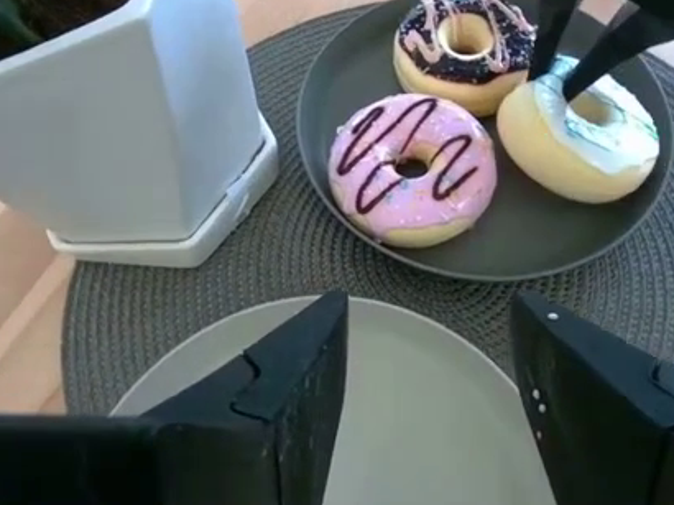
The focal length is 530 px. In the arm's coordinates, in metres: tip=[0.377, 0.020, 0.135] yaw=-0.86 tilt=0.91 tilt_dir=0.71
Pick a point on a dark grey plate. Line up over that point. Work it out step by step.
Dark grey plate: at (497, 244)
Where the gripper would land: (394, 438)
Error right in the image ≈ 0.052 m
Error up in the image ≈ 0.090 m
Image right, in the arm's axes = (cos(yaw), sin(yaw)) = (cos(-0.86), sin(-0.86)) = (0.652, -0.758)
Image up, in the arm's axes = (-sin(yaw), cos(yaw)) = (0.758, 0.652)
Move = error right × image right + error up × image up = 0.052 × (0.652, -0.758) + 0.090 × (0.758, 0.652) = (0.102, 0.019) m
New position = tip + move = (0.377, 0.020) + (0.102, 0.019) = (0.479, 0.039) m
Length of the move = √(0.102² + 0.019²) = 0.104 m
Lined up already (within 0.02 m)? 0.104 ≥ 0.02, so no
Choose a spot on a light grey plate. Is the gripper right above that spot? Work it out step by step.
Light grey plate: at (397, 367)
Where the gripper would land: (394, 438)
Error right in the image ≈ 0.001 m
Error up in the image ≈ 0.029 m
Image right, in the arm's axes = (cos(yaw), sin(yaw)) = (cos(-0.86), sin(-0.86)) = (0.652, -0.758)
Image up, in the arm's axes = (-sin(yaw), cos(yaw)) = (0.758, 0.652)
Move = error right × image right + error up × image up = 0.001 × (0.652, -0.758) + 0.029 × (0.758, 0.652) = (0.023, 0.018) m
New position = tip + move = (0.377, 0.020) + (0.023, 0.018) = (0.400, 0.038) m
Length of the move = √(0.023² + 0.018²) = 0.029 m
Lined up (within 0.02 m)? 0.029 ≥ 0.02, so no
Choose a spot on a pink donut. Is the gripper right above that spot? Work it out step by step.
Pink donut: at (411, 170)
Where the gripper would land: (394, 438)
Error right in the image ≈ 0.010 m
Error up in the image ≈ 0.121 m
Image right, in the arm's axes = (cos(yaw), sin(yaw)) = (cos(-0.86), sin(-0.86)) = (0.652, -0.758)
Image up, in the arm's axes = (-sin(yaw), cos(yaw)) = (0.758, 0.652)
Move = error right × image right + error up × image up = 0.010 × (0.652, -0.758) + 0.121 × (0.758, 0.652) = (0.098, 0.071) m
New position = tip + move = (0.377, 0.020) + (0.098, 0.071) = (0.475, 0.091) m
Length of the move = √(0.098² + 0.071²) = 0.121 m
Lined up (within 0.02 m)? 0.121 ≥ 0.02, so no
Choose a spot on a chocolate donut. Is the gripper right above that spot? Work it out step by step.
Chocolate donut: at (459, 35)
Where the gripper would land: (394, 438)
Error right in the image ≈ 0.040 m
Error up in the image ≈ 0.208 m
Image right, in the arm's axes = (cos(yaw), sin(yaw)) = (cos(-0.86), sin(-0.86)) = (0.652, -0.758)
Image up, in the arm's axes = (-sin(yaw), cos(yaw)) = (0.758, 0.652)
Move = error right × image right + error up × image up = 0.040 × (0.652, -0.758) + 0.208 × (0.758, 0.652) = (0.184, 0.105) m
New position = tip + move = (0.377, 0.020) + (0.184, 0.105) = (0.561, 0.125) m
Length of the move = √(0.184² + 0.105²) = 0.212 m
Lined up (within 0.02 m)? 0.212 ≥ 0.02, so no
